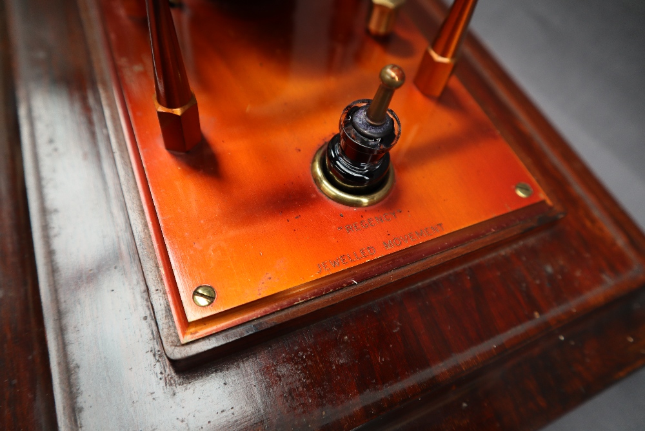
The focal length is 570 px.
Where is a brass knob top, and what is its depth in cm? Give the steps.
Position in the image: (385, 94)
Endpoints: (372, 123), (396, 65)
Span in pixels = √((396 - 372)² + (123 - 65)²) = 63 px
True span ≈ 1.7 cm
Distance from the camera = focal length × true span / span in pixels = 570 × 1.7 / 63 = 15.4 cm
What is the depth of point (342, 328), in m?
0.168
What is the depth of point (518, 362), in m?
0.185
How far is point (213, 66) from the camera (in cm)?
20.2
